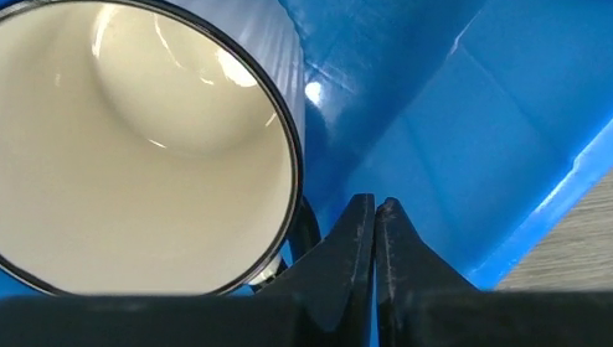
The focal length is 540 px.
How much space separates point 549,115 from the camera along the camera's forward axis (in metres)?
0.156

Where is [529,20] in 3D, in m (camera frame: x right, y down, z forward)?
(0.080, -0.055, 0.181)

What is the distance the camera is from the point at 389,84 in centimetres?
22.8

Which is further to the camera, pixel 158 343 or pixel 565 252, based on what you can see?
pixel 565 252

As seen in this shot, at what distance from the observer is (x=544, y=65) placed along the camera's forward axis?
16.7cm

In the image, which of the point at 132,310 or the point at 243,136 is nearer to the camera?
the point at 132,310

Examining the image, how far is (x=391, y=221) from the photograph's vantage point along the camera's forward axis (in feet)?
0.384

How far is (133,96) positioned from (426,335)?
193mm

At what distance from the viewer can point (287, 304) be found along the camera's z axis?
38 mm

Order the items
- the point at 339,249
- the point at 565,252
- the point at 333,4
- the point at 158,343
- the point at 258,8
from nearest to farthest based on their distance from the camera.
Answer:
1. the point at 158,343
2. the point at 339,249
3. the point at 258,8
4. the point at 333,4
5. the point at 565,252

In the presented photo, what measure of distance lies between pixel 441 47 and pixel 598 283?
0.168 meters

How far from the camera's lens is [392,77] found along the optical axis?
22.6cm

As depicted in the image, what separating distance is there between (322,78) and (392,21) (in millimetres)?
38

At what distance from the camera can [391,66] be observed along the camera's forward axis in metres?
0.224

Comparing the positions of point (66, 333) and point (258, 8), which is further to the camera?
point (258, 8)

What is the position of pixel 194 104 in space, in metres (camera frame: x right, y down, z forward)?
(-0.042, -0.027, 0.213)

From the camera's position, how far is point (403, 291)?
7.9 cm

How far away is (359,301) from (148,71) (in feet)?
0.509

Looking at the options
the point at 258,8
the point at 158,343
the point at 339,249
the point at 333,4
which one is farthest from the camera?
the point at 333,4

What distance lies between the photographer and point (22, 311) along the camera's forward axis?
3.7 centimetres

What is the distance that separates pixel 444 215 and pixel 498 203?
22 mm

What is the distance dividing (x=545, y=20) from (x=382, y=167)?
88 mm

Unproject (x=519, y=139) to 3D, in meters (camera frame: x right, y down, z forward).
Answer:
(0.068, -0.011, 0.164)
